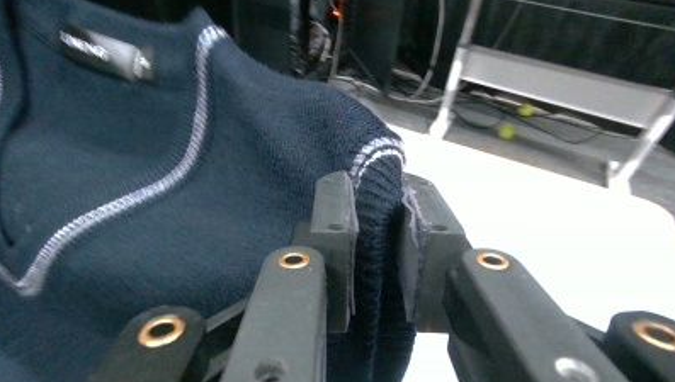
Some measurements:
Operator: Estimate the distance from the camera to the point at x=504, y=162. Report lengths in feet. Answer in a sentence.
Robot: The point at x=504, y=162 sits about 1.4 ft away.
Operator: Camera distance of the point at x=529, y=148 (feet)? Tell me briefly.
Robot: Looks like 5.4 ft.
Operator: Work out how far the point at x=429, y=313 is from the camera's viewpoint. Report lengths in feet. Tell me briefly.
Robot: Depth: 0.3 ft.
Operator: Depth to the point at x=429, y=94, please. Report lengths in feet. Tell me briefly.
Robot: Looks like 5.9 ft.
Operator: Which is the more distant of the point at x=155, y=9 and the point at x=629, y=216? Answer in a sentence.
Robot: I'd go with the point at x=155, y=9.
